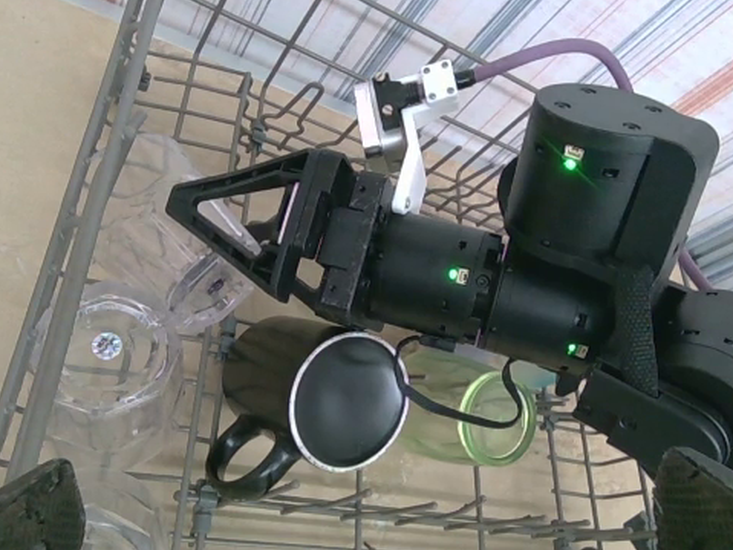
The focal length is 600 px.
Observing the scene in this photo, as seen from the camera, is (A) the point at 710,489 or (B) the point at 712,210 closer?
(A) the point at 710,489

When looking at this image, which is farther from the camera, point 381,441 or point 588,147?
point 381,441

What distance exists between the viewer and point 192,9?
562 mm

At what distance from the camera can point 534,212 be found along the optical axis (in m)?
0.248

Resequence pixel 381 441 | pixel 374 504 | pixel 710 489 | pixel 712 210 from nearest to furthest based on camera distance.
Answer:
pixel 710 489, pixel 381 441, pixel 374 504, pixel 712 210

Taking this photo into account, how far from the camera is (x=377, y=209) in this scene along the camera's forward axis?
260 millimetres

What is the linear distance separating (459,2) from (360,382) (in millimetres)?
408

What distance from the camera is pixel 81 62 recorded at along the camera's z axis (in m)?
0.487

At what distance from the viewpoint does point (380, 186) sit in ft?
0.854

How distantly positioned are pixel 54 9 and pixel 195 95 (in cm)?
13.1

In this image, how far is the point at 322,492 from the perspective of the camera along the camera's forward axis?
0.437 m

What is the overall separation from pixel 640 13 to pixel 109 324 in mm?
570

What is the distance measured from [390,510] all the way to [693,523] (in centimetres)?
39.0

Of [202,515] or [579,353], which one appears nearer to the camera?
[579,353]

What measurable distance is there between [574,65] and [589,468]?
0.418 metres

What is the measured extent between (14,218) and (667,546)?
0.434 m

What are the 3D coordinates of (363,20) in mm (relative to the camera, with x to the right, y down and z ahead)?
(-3, -250, 585)

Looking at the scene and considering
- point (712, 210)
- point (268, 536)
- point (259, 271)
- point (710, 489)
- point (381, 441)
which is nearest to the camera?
point (710, 489)

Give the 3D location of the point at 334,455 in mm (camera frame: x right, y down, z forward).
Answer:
(-18, 99, 326)

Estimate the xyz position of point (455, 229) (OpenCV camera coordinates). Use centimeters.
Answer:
(4.2, -2.2, 28.4)

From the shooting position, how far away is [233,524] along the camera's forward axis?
393mm

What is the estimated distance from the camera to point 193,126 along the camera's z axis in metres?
0.520

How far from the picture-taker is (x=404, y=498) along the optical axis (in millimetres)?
471
